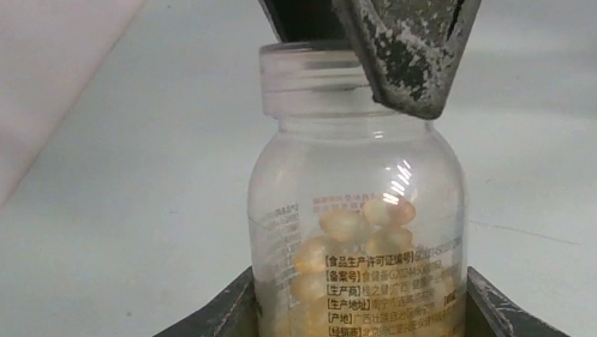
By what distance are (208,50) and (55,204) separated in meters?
0.24

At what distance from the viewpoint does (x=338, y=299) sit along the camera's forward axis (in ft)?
0.33

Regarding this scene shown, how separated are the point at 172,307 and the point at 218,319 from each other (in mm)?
386

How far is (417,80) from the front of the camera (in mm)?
95

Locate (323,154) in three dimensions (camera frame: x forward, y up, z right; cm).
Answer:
(10.4, 0.3, 0.5)

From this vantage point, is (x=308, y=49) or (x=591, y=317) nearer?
(x=308, y=49)

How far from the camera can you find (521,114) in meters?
0.43

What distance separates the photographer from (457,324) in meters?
0.11

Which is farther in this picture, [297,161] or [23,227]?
[23,227]

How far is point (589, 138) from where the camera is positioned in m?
0.40

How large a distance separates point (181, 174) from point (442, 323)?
1.553ft

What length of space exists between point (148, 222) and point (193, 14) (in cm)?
30.4

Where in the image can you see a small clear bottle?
[359, 215]

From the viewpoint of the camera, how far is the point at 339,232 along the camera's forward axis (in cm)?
10.0

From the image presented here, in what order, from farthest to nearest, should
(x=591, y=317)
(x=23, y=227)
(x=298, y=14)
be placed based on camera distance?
(x=23, y=227)
(x=591, y=317)
(x=298, y=14)

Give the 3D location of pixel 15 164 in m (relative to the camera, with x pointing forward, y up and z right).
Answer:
(0.642, 0.002, -0.319)

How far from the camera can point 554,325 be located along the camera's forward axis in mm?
330

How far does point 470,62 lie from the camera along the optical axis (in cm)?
48.8
